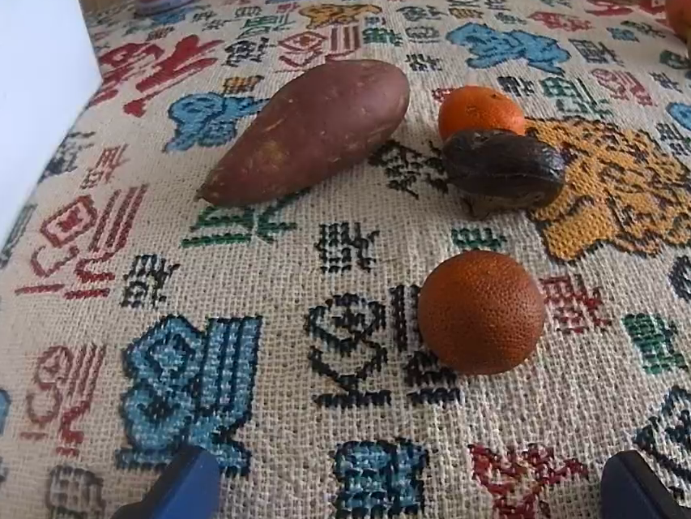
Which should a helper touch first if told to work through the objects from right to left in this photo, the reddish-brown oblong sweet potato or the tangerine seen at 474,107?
The tangerine

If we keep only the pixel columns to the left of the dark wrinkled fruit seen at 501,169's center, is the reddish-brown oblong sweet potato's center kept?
Yes

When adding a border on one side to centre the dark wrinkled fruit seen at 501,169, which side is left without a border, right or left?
Left

